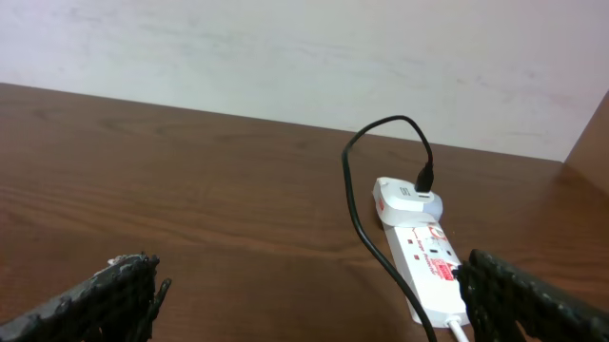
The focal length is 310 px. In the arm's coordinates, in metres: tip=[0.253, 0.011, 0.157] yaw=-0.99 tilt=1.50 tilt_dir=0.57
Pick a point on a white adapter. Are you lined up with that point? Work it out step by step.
White adapter: pixel (409, 209)
Spot straight below the gripper: below the picture
Error right in the picture ≈ 0.129 m
Error up in the picture ≈ 0.206 m
Picture right, in the arm's axes = (cos(yaw), sin(yaw)) = (cos(-0.99), sin(-0.99)) = (0.549, -0.836)
Picture up, in the arm's axes = (-sin(yaw), cos(yaw)) = (0.836, 0.549)
Move = error right * picture right + error up * picture up = 0.129 * (0.549, -0.836) + 0.206 * (0.836, 0.549) = (0.243, 0.005) m
New position = tip + move = (0.253, 0.011) + (0.243, 0.005) = (0.496, 0.016) m
Length of the move = sqrt(0.243^2 + 0.005^2) = 0.243 m
Lined up (within 0.02 m)? 0.243 >= 0.02, so no
